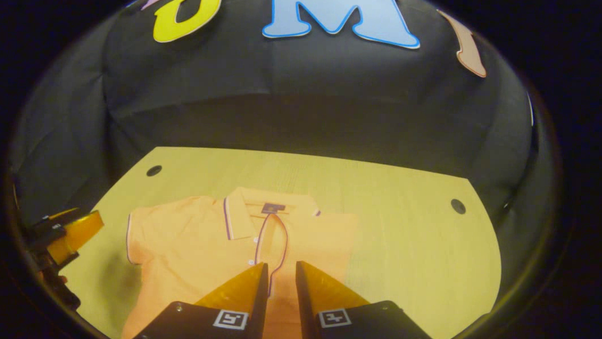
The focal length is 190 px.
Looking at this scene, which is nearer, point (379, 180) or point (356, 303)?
point (356, 303)

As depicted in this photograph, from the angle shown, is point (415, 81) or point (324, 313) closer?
point (324, 313)

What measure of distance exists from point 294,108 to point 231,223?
33.0 centimetres

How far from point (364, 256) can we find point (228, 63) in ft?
1.815

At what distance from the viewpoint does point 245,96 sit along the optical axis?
42.2 cm

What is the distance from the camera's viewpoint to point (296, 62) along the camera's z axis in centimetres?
35.2

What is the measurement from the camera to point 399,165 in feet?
1.586

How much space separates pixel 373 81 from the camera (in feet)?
1.155

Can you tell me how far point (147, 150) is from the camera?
1.606 ft

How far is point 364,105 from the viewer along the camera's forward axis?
0.397 m

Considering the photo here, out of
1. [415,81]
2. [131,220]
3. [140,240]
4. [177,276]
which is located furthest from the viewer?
[415,81]

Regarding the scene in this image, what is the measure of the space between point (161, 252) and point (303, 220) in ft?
0.862

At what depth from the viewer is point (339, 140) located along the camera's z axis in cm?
46.9

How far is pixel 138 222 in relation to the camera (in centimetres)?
25.7

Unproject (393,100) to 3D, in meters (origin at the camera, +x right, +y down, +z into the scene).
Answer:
(0.223, -0.191, 0.372)

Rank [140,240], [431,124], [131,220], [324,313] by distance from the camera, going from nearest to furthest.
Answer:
[324,313] < [140,240] < [131,220] < [431,124]

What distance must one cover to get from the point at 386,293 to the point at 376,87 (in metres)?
0.451

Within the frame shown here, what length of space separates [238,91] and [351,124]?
11.87 inches

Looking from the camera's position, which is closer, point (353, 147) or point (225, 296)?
point (225, 296)

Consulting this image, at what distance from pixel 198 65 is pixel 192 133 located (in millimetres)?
260

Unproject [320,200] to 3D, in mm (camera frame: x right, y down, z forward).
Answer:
(39, 69, 357)

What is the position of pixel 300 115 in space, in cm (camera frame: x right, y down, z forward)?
(0.1, -15.3, 44.0)

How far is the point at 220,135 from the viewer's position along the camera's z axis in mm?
510
